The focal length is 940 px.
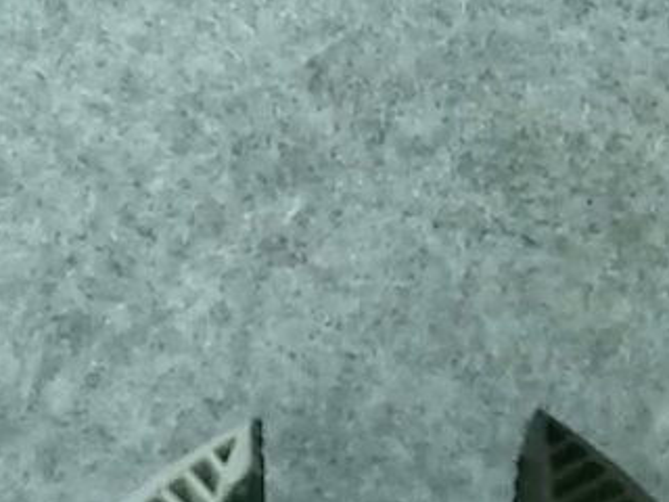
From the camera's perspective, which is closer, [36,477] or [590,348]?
[36,477]

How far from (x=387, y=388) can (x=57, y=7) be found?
0.08 meters

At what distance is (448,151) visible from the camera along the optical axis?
0.529 feet

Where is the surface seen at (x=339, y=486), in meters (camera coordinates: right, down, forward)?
(0.001, 0.037, 0.147)

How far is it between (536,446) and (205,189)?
0.07 meters

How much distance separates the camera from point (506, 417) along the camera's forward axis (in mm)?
155

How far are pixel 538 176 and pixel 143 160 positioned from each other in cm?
6.7

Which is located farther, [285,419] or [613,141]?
[613,141]

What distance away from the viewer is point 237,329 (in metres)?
0.15

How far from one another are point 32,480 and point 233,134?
62mm

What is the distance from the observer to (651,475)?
15.8 cm

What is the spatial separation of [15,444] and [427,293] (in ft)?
0.22

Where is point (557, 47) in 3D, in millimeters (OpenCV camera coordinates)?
(39, -36, 169)

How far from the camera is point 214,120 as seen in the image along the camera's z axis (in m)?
0.15

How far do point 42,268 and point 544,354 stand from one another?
8.2cm

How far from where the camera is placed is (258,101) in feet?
0.51

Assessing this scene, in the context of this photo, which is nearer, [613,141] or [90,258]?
[90,258]

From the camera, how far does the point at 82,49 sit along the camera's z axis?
0.15 m

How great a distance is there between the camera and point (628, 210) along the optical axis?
0.545 feet

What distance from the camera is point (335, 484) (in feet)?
0.48

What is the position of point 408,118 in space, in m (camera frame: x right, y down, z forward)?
(0.013, -0.022, 0.161)
